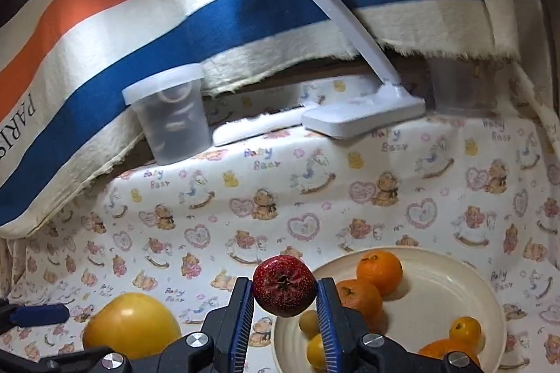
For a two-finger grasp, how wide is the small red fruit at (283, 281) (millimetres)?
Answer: 26 mm wide.
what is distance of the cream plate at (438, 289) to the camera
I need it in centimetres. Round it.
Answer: Depth: 24 cm.
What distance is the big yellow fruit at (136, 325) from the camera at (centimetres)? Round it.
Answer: Roughly 19 cm from the viewpoint.
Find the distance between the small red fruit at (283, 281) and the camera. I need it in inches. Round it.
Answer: It's about 5 in away.
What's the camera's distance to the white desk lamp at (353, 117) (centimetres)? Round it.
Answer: I'd say 25 cm.
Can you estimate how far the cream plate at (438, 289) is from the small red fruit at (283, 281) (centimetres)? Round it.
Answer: Estimated: 20 cm.
